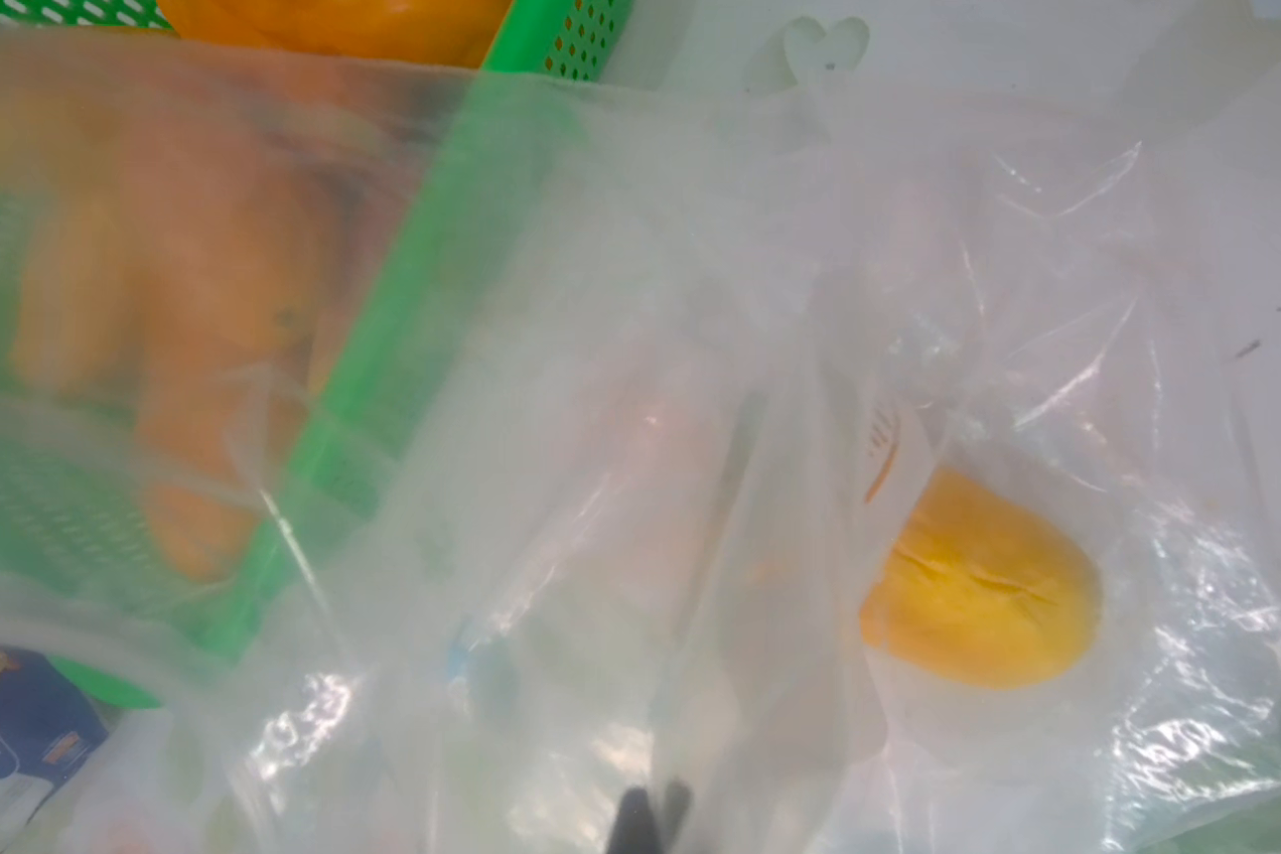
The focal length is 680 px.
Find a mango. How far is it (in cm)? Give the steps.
Pixel: (981, 596)
Edge pixels: (945, 678), (1037, 514)
Apparent size = sqrt((1037 - 945)^2 + (678 - 514)^2) = 188 px
True size: about 6.0 cm
Distance from the camera = focal length * true size / apparent size = 680 * 6.0 / 188 = 21.7 cm
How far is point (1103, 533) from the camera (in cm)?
23.3
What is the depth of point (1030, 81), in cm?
25.2
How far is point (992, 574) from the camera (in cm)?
21.7
